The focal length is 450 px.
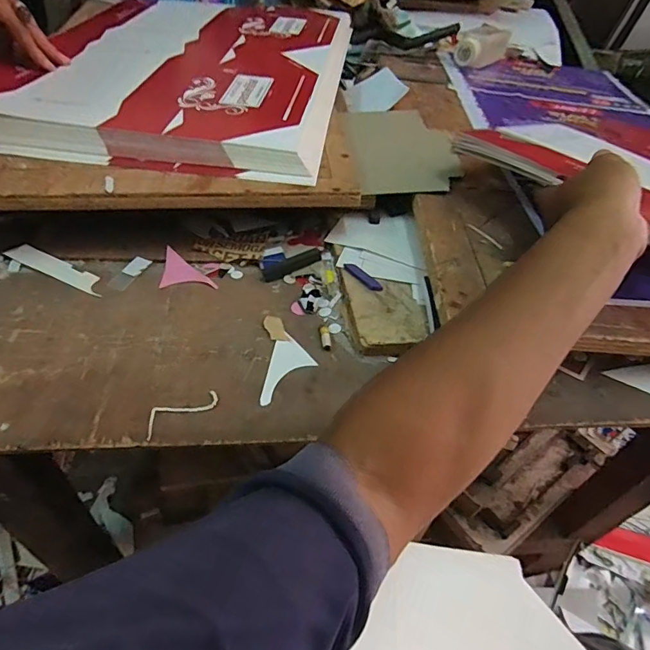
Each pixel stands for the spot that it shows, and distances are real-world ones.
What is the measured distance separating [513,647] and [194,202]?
517 millimetres

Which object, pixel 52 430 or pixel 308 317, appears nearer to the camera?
pixel 52 430

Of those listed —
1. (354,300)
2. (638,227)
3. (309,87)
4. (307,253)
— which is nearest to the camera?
(638,227)

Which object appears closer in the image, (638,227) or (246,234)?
(638,227)

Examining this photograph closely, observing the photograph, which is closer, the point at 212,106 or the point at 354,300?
the point at 354,300

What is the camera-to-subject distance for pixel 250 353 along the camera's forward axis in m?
0.38

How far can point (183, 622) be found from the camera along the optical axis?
0.512ft

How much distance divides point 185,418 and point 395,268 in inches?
9.53

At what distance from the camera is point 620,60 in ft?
3.23

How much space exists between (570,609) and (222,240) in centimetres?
94.8

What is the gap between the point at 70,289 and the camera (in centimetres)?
42.1

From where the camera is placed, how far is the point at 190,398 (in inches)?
13.76

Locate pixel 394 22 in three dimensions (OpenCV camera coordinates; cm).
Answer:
(13.4, -58.6, 89.2)

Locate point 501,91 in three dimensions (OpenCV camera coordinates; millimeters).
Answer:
(289, -382, 752)

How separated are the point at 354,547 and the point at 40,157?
1.516ft

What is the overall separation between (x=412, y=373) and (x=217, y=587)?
0.16 meters

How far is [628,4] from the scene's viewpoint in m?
1.19

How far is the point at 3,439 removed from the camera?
31.6cm

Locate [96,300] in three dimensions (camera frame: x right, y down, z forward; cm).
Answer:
(-21.1, -2.2, 41.5)

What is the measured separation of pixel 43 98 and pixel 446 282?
19.41 inches

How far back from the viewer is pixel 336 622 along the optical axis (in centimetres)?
19.6

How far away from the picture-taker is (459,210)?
46.9 centimetres

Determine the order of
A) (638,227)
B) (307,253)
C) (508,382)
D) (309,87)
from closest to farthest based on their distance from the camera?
(508,382) → (638,227) → (307,253) → (309,87)
